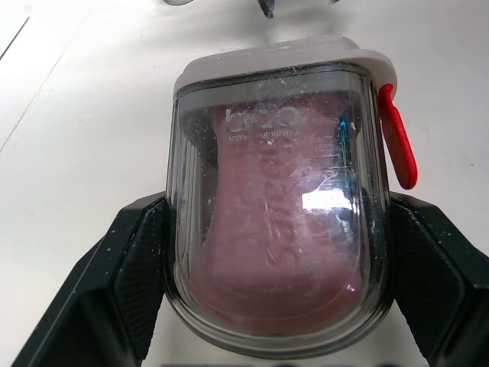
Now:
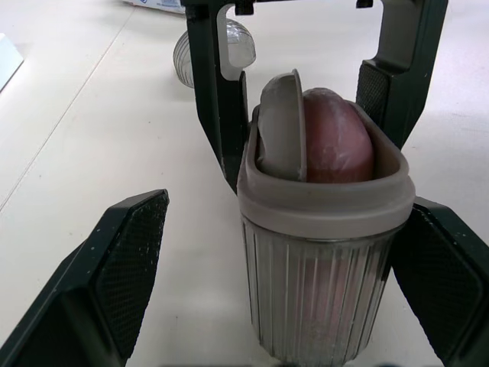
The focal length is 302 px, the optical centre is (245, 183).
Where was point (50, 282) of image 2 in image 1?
on the gripper
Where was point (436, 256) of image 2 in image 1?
on the gripper
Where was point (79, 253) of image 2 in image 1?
on the gripper
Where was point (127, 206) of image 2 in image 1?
on the gripper
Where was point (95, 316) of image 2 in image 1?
on the gripper
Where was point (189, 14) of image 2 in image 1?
moved
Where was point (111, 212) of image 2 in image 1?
on the gripper
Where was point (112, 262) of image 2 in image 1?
on the gripper
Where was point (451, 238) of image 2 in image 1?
on the gripper
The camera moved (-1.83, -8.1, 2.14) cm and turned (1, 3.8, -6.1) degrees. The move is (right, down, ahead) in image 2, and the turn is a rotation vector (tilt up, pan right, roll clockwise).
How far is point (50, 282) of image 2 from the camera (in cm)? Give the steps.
In image 1: it moves with the camera, so can't triangulate
Depth by eye ≈ 5.9 cm
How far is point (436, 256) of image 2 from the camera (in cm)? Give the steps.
In image 1: it moves with the camera, so can't triangulate
Depth by eye ≈ 6.7 cm
